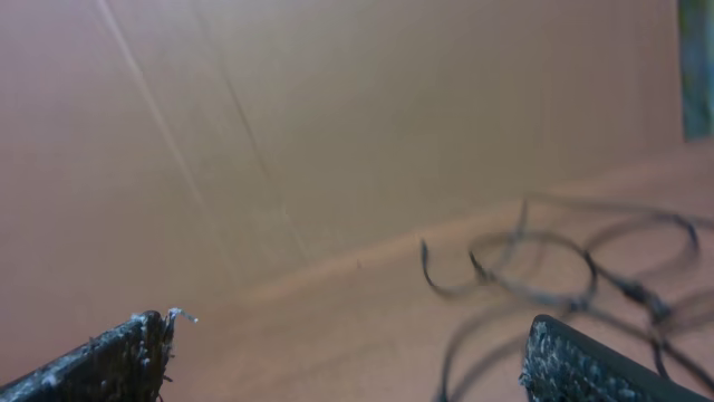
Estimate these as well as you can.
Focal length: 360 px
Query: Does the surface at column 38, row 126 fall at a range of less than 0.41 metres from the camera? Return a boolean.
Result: False
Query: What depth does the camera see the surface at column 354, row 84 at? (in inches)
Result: 22.7 inches.
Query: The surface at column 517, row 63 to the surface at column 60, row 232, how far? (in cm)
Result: 86.5 centimetres.
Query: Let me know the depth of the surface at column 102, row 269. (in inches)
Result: 27.7 inches.
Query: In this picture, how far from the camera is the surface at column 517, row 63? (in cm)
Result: 55.5 centimetres.
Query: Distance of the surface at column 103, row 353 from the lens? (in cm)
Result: 6.9 centimetres.
